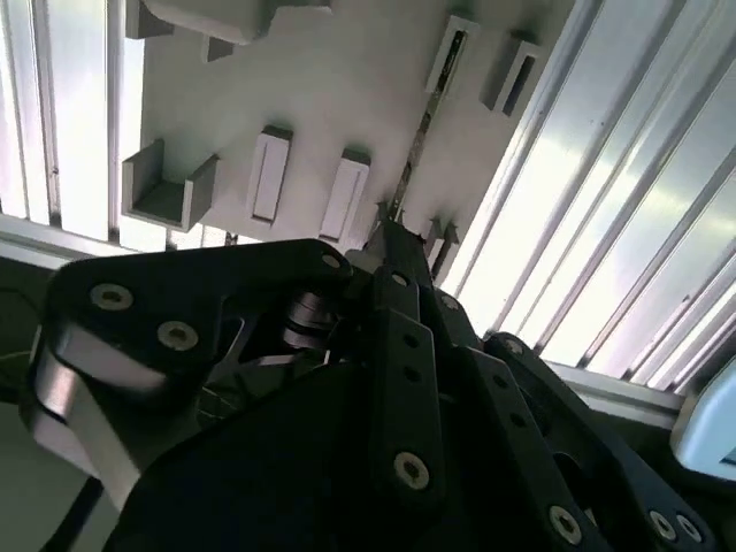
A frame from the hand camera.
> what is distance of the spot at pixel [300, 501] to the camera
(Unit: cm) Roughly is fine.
6 centimetres.
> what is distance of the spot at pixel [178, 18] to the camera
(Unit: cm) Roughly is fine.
11 centimetres.
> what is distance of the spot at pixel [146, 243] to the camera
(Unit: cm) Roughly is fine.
31 centimetres.
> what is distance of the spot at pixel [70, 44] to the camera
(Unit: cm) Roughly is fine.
25 centimetres.
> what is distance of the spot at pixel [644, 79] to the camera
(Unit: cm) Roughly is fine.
25 centimetres.
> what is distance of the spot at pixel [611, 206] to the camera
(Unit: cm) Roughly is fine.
29 centimetres.
